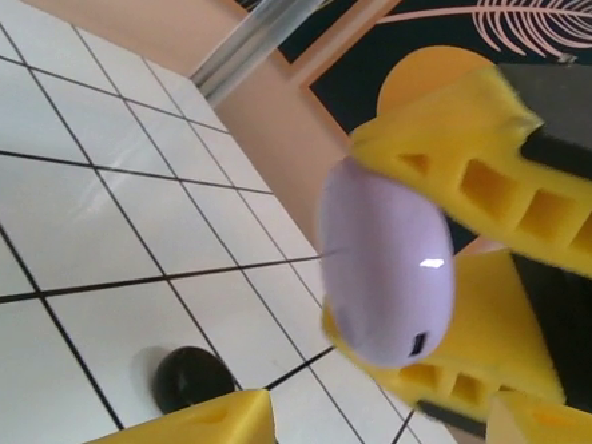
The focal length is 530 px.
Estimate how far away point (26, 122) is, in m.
0.35
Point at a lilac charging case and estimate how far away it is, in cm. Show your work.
Pixel: (389, 276)
Endpoints: (382, 177), (394, 367)
Span in pixels = sqrt((394 - 382)^2 + (367 - 177)^2) = 190 px
True span ≈ 4.0 cm
Depth = focal length * true span / span in pixels = 530 * 4.0 / 190 = 11.2 cm
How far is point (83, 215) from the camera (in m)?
0.33
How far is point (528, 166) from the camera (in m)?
0.10
